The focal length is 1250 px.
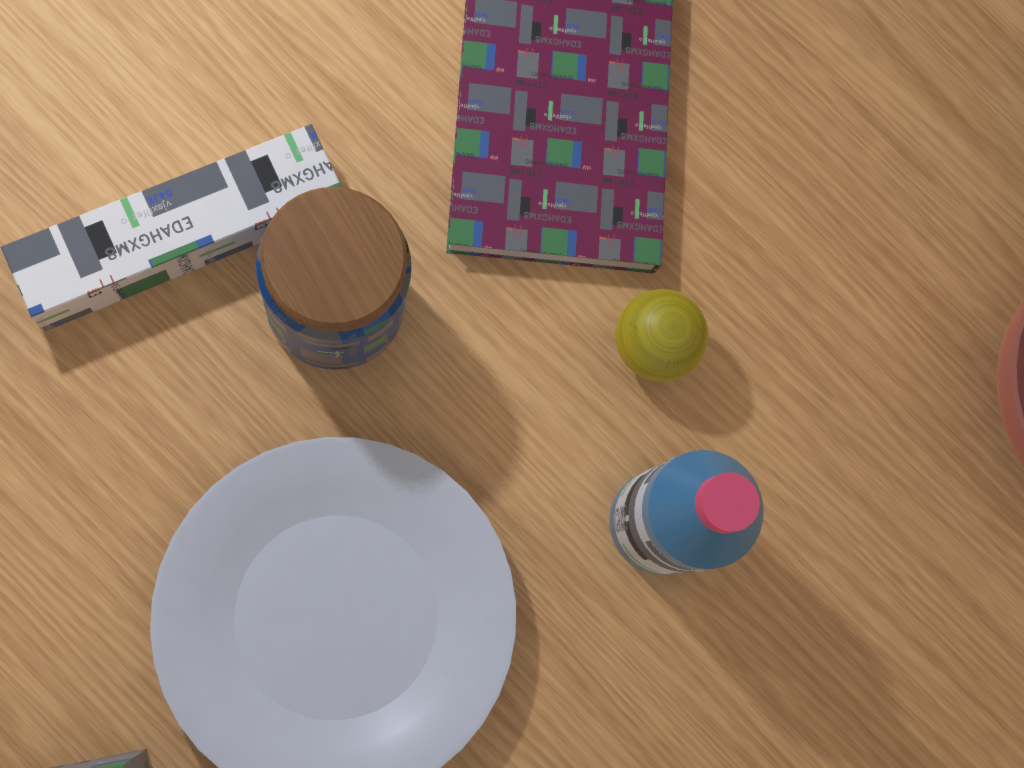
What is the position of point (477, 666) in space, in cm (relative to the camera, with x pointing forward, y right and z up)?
(73.0, -2.0, -16.5)

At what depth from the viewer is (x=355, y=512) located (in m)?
0.75

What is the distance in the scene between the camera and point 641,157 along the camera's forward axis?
797 mm

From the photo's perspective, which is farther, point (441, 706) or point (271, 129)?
point (271, 129)

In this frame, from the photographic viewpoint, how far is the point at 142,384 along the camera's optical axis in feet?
2.46

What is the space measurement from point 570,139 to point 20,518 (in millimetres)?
403

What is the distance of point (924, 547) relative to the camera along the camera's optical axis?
31.34 inches

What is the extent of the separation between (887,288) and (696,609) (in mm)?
248

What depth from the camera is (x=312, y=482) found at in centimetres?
74.1

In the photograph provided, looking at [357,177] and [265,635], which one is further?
[357,177]

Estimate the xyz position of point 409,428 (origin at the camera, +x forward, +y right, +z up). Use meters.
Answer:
(0.766, -0.063, -0.027)

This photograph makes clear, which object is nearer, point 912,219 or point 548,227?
point 548,227

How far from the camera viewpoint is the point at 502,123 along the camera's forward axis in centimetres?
78.8

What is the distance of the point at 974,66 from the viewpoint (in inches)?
33.95

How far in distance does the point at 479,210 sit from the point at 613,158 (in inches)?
3.67

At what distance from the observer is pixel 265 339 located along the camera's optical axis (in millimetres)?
765

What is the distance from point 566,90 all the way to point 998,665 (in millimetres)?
454
